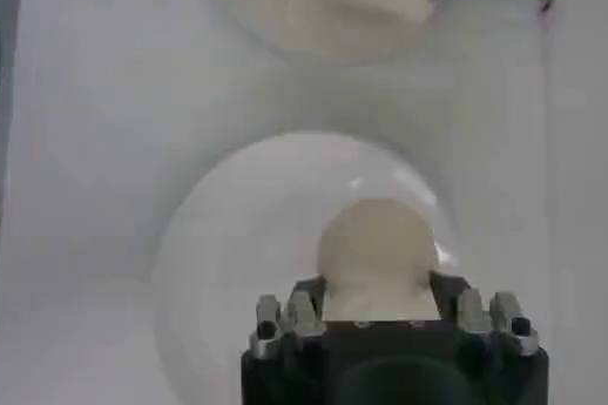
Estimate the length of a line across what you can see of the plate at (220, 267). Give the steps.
True span ≈ 28.4 cm
Edge pixels: (156, 332), (406, 163)
Span in the image = sqrt((406 - 156)^2 + (332 - 163)^2) = 302 px
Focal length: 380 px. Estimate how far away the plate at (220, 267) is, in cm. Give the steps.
Depth = focal length * true span / span in the image = 380 * 28.4 / 302 = 35.7 cm
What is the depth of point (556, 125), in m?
0.493
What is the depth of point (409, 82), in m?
0.427
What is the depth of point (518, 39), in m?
0.482
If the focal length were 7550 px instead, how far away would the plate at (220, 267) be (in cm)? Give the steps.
Depth = focal length * true span / span in the image = 7550 * 28.4 / 302 = 710.0 cm
